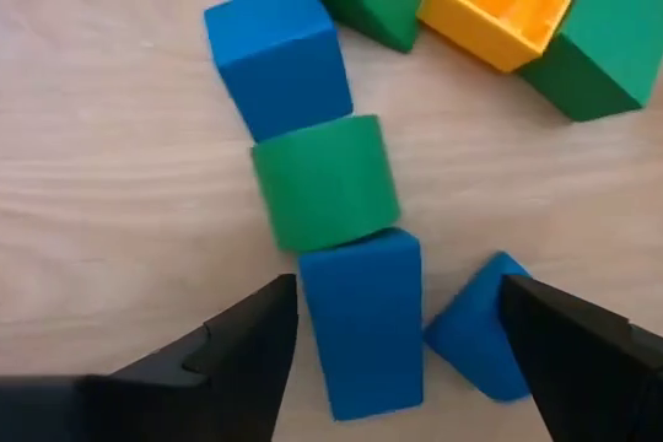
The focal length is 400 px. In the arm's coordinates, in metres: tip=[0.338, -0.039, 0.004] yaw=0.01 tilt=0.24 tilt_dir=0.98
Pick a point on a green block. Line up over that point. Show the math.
Green block: pixel (325, 182)
Going straight down, the gripper lands at: (396, 294)
Error right in the image ~ -0.019 m
Error up in the image ~ 0.031 m
Image right, in the arm's axes = (cos(yaw), sin(yaw)) = (cos(0.01), sin(0.01)) = (1.000, 0.010)
Image up, in the arm's axes = (-sin(yaw), cos(yaw)) = (-0.010, 1.000)
Move = error right * image right + error up * image up = -0.019 * (1.000, 0.010) + 0.031 * (-0.010, 1.000) = (-0.019, 0.031) m
Goal = tip + move = (0.338, -0.039) + (-0.019, 0.031) = (0.319, -0.008) m
Length of the move = sqrt((-0.019)**2 + 0.031**2) = 0.036 m
Already lined up (within 0.02 m)? 0.036 >= 0.02, so no
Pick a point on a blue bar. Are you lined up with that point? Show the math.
Blue bar: pixel (362, 322)
Going straight down, the gripper lands at: (396, 294)
Error right in the image ~ -0.010 m
Error up in the image ~ -0.006 m
Image right, in the arm's axes = (cos(yaw), sin(yaw)) = (cos(0.01), sin(0.01)) = (1.000, 0.010)
Image up, in the arm's axes = (-sin(yaw), cos(yaw)) = (-0.010, 1.000)
Move = error right * image right + error up * image up = -0.010 * (1.000, 0.010) + (-0.006) * (-0.010, 1.000) = (-0.010, -0.006) m
Goal = tip + move = (0.338, -0.039) + (-0.010, -0.006) = (0.328, -0.045) m
Length of the move = sqrt((-0.010)**2 + (-0.006)**2) = 0.012 m
Lined up (within 0.02 m)? 0.012 < 0.02, so yes
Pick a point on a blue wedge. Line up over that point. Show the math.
Blue wedge: pixel (476, 341)
Going straight down, the gripper lands at: (396, 294)
Error right in the image ~ 0.025 m
Error up in the image ~ -0.016 m
Image right, in the arm's axes = (cos(yaw), sin(yaw)) = (cos(0.01), sin(0.01)) = (1.000, 0.010)
Image up, in the arm's axes = (-sin(yaw), cos(yaw)) = (-0.010, 1.000)
Move = error right * image right + error up * image up = 0.025 * (1.000, 0.010) + (-0.016) * (-0.010, 1.000) = (0.025, -0.016) m
Goal = tip + move = (0.338, -0.039) + (0.025, -0.016) = (0.363, -0.055) m
Length of the move = sqrt(0.025**2 + (-0.016)**2) = 0.030 m
Already lined up (within 0.02 m)? 0.030 >= 0.02, so no
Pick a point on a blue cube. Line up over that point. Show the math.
Blue cube: pixel (278, 62)
Going straight down, the gripper lands at: (396, 294)
Error right in the image ~ -0.029 m
Error up in the image ~ 0.060 m
Image right, in the arm's axes = (cos(yaw), sin(yaw)) = (cos(0.01), sin(0.01)) = (1.000, 0.010)
Image up, in the arm's axes = (-sin(yaw), cos(yaw)) = (-0.010, 1.000)
Move = error right * image right + error up * image up = -0.029 * (1.000, 0.010) + 0.060 * (-0.010, 1.000) = (-0.030, 0.060) m
Goal = tip + move = (0.338, -0.039) + (-0.030, 0.060) = (0.308, 0.021) m
Length of the move = sqrt((-0.030)**2 + 0.060**2) = 0.067 m
Already lined up (within 0.02 m)? 0.067 >= 0.02, so no
